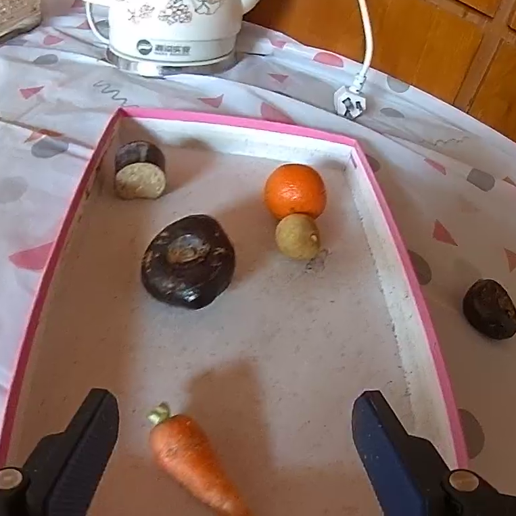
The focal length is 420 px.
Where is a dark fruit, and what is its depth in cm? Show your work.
Pixel: (186, 267)
Edge pixels: (153, 296), (224, 231)
Span in the image = √((224 − 153)² + (296 − 231)²) = 96 px
Physical span ≈ 4.7 cm
Distance from the camera = focal length × physical span / span in the image = 420 × 4.7 / 96 = 20.6 cm
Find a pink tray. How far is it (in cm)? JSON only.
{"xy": [269, 368], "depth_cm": 19.8}
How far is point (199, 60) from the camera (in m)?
0.396
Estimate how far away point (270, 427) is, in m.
0.178
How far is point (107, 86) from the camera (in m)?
0.361
